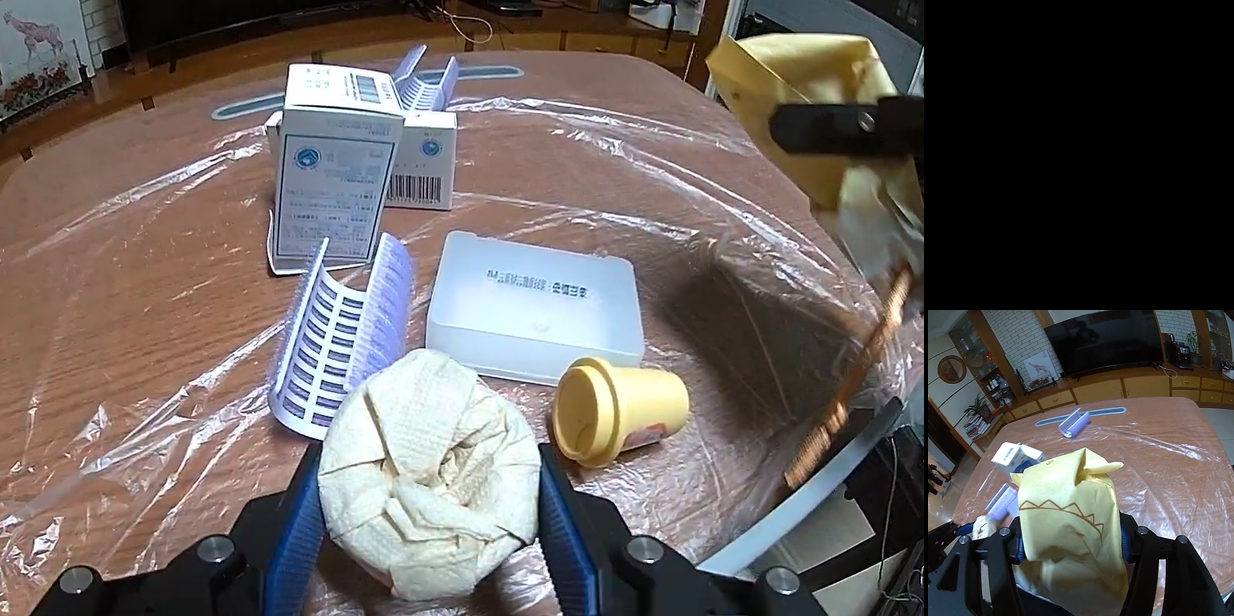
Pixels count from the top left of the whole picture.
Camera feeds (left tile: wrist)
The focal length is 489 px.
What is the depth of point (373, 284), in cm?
15.9
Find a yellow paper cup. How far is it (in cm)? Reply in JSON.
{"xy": [618, 407], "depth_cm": 13.5}
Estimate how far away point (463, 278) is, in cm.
17.5
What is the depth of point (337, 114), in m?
0.156
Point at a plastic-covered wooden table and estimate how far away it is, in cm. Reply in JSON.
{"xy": [116, 331], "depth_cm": 18.7}
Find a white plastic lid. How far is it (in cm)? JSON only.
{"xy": [534, 304], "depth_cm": 16.9}
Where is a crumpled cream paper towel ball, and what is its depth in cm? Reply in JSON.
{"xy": [428, 470], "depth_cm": 10.0}
